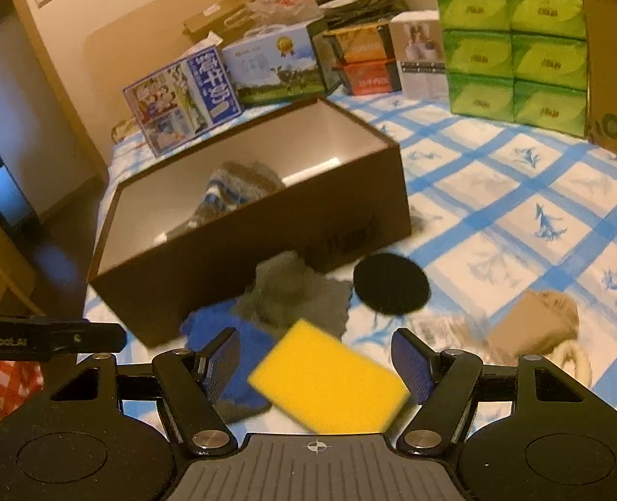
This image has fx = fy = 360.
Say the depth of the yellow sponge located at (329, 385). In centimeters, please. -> 25.1 centimeters
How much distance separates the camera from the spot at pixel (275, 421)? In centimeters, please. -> 28.0 centimeters
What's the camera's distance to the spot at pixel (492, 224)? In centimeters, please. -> 37.2 centimeters
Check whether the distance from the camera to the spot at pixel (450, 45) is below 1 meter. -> Yes
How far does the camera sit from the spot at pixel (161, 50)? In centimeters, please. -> 136.9 centimeters
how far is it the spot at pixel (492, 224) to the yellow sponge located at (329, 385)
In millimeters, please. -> 261 millimeters
